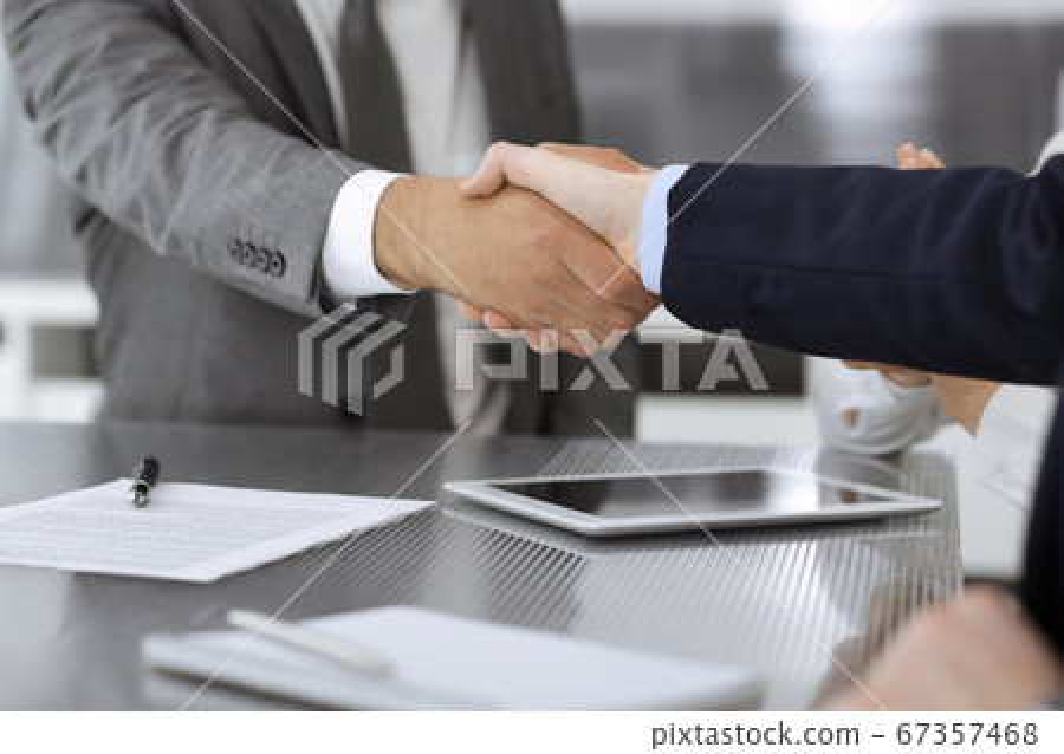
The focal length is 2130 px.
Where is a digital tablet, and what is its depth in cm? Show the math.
Location: (686, 502)
Opposite edges: (445, 488), (937, 502)
Size in the image = √((937 - 445)² + (502 - 488)²) = 492 px
Actual size ≈ 24.7 cm
Depth = focal length · actual size / size in the image = 2130 · 24.7 / 492 = 106.9 cm
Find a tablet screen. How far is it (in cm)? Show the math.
Location: (696, 495)
Opposite edges: (492, 485), (890, 499)
Size in the image = √((890 - 492)² + (499 - 485)²) = 398 px
Actual size ≈ 20.2 cm
Depth = focal length · actual size / size in the image = 2130 · 20.2 / 398 = 108.1 cm
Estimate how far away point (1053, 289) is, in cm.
96.0
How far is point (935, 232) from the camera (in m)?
0.995
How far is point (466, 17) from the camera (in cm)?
156.1
